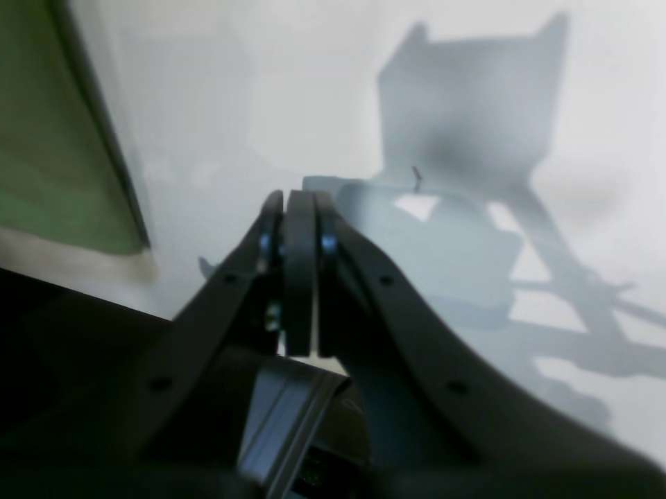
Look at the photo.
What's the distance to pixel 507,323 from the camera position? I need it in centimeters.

Pixel 507,323 has a depth from the camera of 13.7 centimeters.

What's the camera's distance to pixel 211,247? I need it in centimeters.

From the viewpoint of this photo, pixel 211,247 is 16.7 centimeters away.

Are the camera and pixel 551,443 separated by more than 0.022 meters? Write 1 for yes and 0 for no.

1

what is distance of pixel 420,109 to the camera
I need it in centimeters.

Looking through the camera, pixel 420,109 is about 10.8 centimeters away.

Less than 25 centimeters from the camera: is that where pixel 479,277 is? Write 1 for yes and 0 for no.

1

